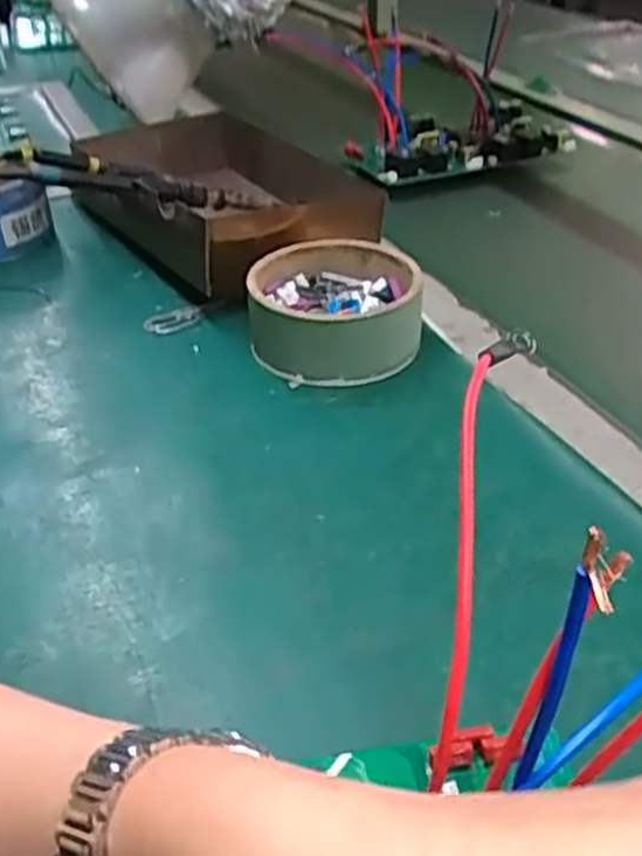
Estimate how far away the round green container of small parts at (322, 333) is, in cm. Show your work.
Edges: (248, 311), (422, 311)
Actual size ~ 12.5 cm
Apparent size = 422 - 248 = 174 px
Focal length ~ 840 px
Depth = focal length * actual size / apparent size = 840 * 12.5 / 174 = 60.3 cm
